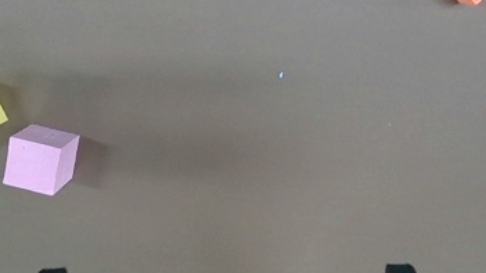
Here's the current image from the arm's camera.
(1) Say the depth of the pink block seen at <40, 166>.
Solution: 62.5 cm
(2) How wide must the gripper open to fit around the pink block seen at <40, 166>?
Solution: 7.9 cm
